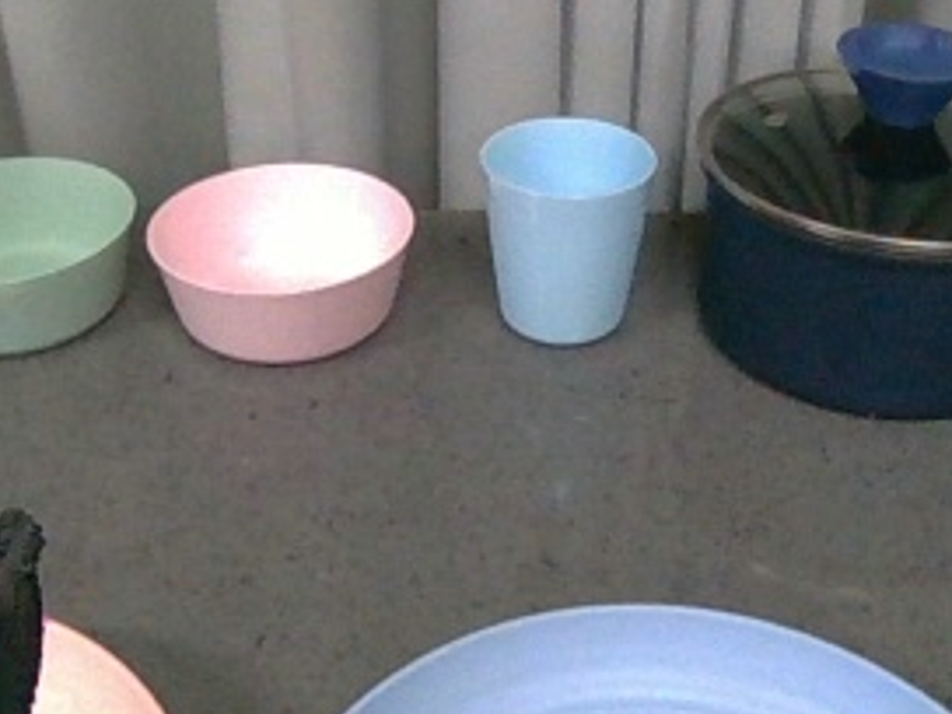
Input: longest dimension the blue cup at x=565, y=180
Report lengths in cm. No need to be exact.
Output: 10cm
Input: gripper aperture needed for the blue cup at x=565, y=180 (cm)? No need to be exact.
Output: 6cm
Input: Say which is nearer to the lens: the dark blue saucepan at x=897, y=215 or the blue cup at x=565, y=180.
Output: the dark blue saucepan
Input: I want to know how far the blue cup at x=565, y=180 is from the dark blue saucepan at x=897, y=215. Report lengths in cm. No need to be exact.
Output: 16cm
